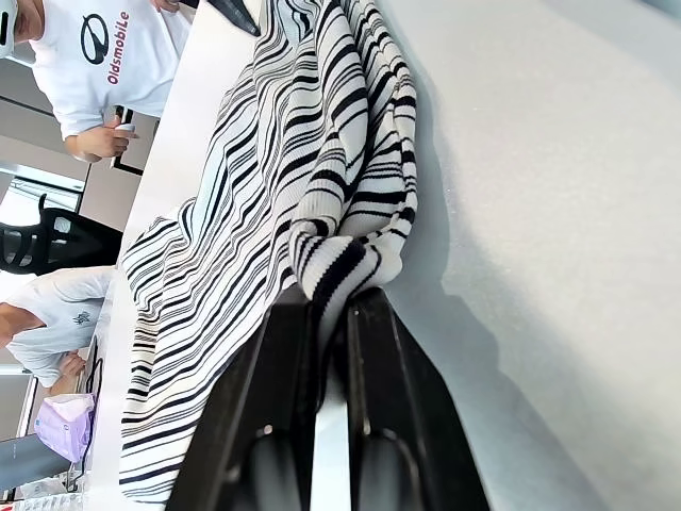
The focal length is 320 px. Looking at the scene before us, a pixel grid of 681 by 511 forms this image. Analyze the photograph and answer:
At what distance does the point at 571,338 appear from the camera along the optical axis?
6.9cm

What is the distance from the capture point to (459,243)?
3.55 inches

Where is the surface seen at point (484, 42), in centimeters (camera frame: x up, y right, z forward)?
(7.2, 4.4, 10.0)

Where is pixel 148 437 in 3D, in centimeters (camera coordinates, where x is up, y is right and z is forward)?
(-10.5, -12.5, 20.8)

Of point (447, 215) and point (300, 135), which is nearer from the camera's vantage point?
point (447, 215)

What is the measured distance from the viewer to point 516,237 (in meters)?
0.08

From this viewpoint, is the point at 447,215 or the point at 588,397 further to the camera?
the point at 447,215

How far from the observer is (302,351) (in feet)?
0.20

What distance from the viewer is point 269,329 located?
6.6 centimetres

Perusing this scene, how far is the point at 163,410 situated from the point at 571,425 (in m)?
0.22

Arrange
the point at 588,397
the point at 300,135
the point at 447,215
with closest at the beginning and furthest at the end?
the point at 588,397 < the point at 447,215 < the point at 300,135

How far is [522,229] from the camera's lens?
8.0 cm

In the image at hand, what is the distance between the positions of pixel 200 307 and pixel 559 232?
193mm

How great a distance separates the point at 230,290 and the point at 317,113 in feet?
0.33

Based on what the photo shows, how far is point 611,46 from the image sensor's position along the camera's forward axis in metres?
0.07

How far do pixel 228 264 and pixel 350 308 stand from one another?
0.13 metres

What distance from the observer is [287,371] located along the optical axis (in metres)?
0.06

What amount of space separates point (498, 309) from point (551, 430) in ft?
0.09

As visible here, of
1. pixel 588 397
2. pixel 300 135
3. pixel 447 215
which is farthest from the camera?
pixel 300 135

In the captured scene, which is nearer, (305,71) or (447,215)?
(447,215)

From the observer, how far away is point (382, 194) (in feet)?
0.33

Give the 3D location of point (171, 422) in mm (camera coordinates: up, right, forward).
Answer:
(-89, -103, 194)
